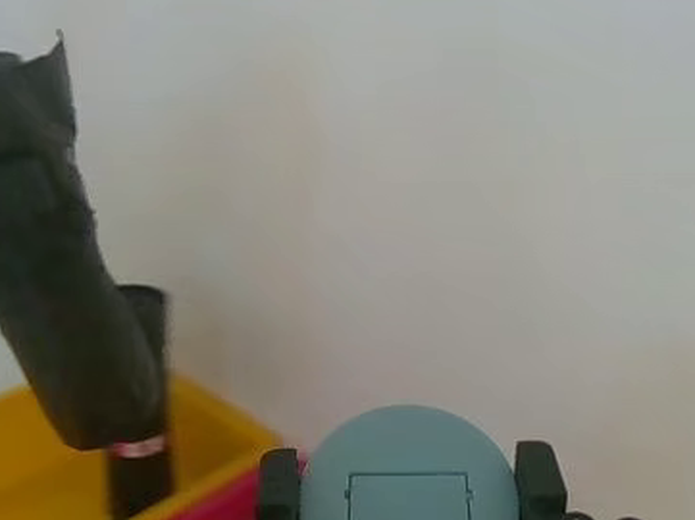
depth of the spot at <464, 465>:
15.6 cm
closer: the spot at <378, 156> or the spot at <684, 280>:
the spot at <684, 280>
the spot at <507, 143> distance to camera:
32.5 cm
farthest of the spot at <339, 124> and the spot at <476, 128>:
the spot at <339, 124>
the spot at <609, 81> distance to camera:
28.9 cm
